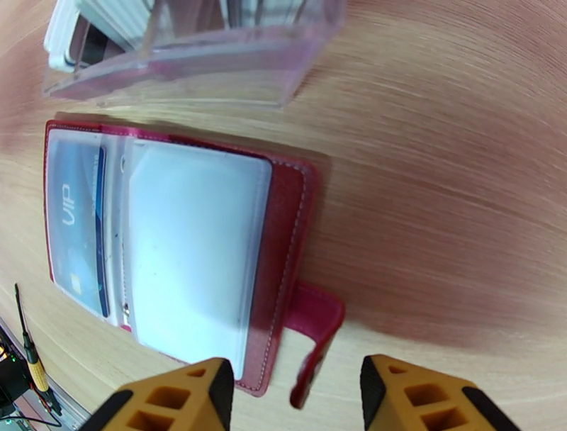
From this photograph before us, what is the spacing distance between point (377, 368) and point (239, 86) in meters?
0.10

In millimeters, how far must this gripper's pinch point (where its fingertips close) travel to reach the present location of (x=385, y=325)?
37

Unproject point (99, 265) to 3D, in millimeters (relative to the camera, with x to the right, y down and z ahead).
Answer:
(-92, 20, 118)

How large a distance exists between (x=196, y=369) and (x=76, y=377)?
0.736 ft

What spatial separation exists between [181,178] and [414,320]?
0.10 meters

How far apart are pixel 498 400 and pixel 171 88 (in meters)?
0.21

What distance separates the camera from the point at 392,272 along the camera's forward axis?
0.322ft

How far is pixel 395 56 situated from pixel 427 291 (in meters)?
0.08

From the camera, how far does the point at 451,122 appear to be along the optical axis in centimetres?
8.2

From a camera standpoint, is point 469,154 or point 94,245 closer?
point 469,154

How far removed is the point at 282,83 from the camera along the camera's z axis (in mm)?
91

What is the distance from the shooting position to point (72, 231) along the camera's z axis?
0.12 m

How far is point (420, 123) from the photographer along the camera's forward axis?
85mm

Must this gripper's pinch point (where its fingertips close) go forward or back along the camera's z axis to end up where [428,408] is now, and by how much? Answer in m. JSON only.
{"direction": "back", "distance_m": 0.034}

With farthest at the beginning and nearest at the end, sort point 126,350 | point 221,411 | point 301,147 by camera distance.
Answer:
point 126,350, point 301,147, point 221,411

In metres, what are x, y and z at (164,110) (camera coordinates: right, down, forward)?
(-0.051, -0.044, 0.103)

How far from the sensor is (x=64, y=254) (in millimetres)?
124

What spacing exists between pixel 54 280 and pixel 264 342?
0.14 m

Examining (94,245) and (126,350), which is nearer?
(94,245)

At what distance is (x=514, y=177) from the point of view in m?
0.08

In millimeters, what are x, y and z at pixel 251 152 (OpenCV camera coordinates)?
(-14, -23, 97)

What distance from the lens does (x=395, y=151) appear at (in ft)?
0.29

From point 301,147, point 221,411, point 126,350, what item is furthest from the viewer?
point 126,350

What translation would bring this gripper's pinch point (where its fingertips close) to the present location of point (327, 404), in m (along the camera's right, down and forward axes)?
(0.013, 0.036, 0.029)

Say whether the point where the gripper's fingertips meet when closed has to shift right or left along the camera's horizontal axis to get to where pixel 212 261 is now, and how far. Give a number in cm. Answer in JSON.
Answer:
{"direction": "left", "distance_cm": 3.1}

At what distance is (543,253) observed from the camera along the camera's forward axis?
82mm

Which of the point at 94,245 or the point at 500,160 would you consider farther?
the point at 94,245
